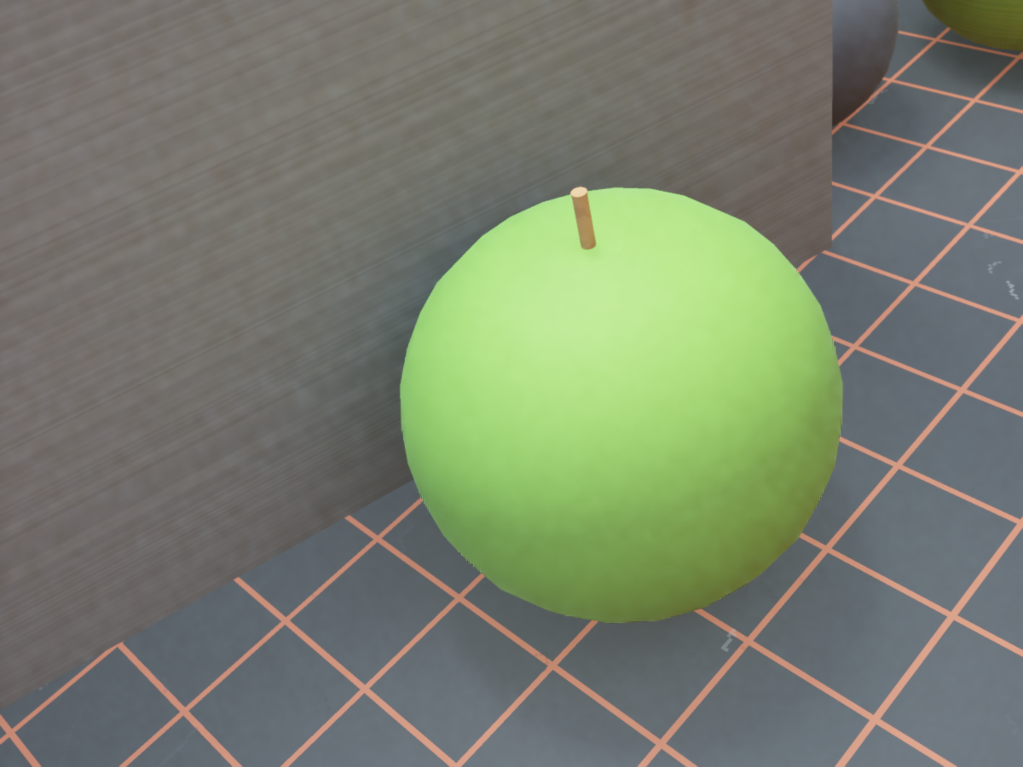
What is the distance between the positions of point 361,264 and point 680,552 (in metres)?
0.082

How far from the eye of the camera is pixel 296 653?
0.221 m

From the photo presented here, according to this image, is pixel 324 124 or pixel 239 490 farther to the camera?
pixel 239 490

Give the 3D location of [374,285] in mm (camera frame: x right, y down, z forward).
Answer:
(-26, -19, 215)

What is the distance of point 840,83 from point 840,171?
2.6 centimetres

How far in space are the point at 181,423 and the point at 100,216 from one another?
0.046 m

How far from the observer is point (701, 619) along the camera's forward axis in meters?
0.209

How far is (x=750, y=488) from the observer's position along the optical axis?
0.170 metres

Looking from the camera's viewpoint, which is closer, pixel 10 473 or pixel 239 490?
pixel 10 473

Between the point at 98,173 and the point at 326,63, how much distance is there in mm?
41

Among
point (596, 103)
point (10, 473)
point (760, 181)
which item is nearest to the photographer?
point (10, 473)

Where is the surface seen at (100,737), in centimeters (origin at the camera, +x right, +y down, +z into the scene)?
(-7.9, 6.8, 21.6)

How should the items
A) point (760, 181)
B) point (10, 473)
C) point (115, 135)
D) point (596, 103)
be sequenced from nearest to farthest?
point (115, 135)
point (10, 473)
point (596, 103)
point (760, 181)

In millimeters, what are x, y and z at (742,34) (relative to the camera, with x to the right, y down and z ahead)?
(47, -71, 227)

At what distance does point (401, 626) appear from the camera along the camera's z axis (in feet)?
0.724

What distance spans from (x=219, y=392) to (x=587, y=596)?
0.081 m

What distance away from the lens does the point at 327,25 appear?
0.182 metres

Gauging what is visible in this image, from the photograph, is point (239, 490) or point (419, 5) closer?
point (419, 5)

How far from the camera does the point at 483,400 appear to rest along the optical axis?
0.172 meters

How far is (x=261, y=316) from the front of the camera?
8.10 inches

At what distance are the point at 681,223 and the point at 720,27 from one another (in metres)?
0.063

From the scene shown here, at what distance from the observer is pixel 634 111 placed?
0.224 meters

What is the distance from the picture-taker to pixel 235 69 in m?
0.178
